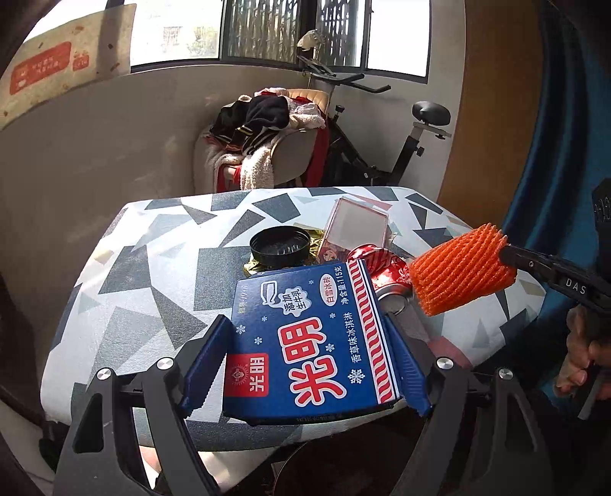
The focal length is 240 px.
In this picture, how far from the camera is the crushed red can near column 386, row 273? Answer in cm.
29.4 cm
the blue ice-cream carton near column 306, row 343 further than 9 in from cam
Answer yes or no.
no
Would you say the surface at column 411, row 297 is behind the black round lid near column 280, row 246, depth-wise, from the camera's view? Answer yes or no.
no
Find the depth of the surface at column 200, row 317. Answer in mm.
283 mm
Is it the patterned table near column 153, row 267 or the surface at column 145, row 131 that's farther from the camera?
the surface at column 145, row 131
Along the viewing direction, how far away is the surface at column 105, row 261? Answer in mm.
340 mm
